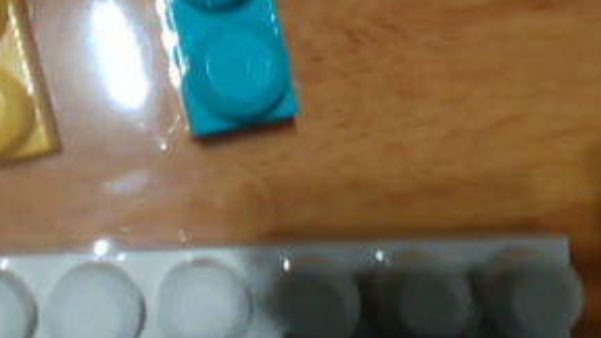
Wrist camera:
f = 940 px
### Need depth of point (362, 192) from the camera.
The depth is 309 millimeters.

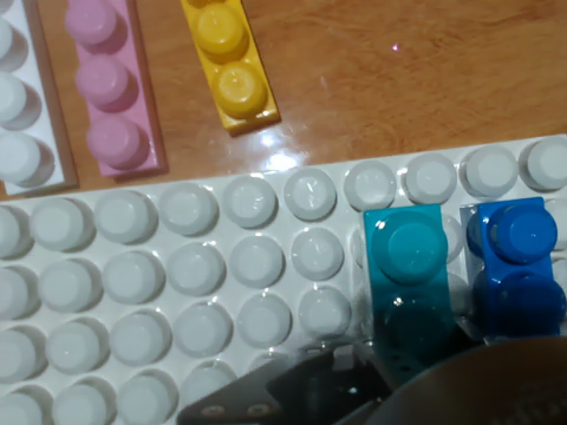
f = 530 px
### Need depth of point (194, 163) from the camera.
The depth is 314 millimeters.

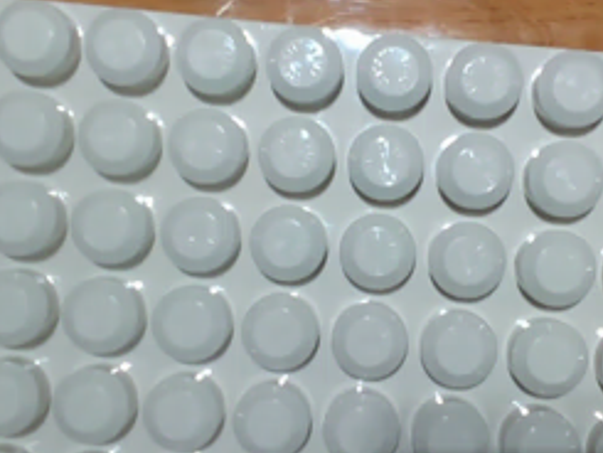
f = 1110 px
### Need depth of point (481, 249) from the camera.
The depth is 389 millimeters.

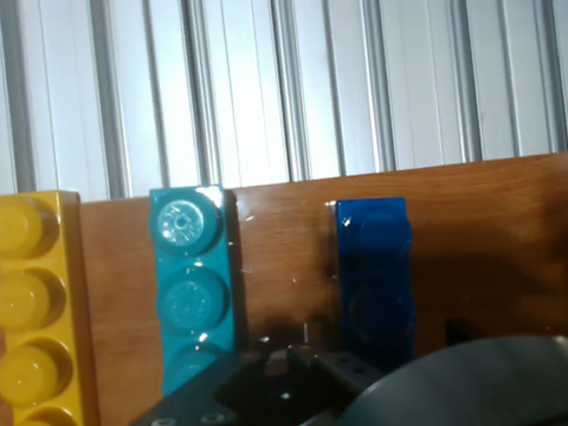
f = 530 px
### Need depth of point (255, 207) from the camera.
The depth is 270 millimeters.

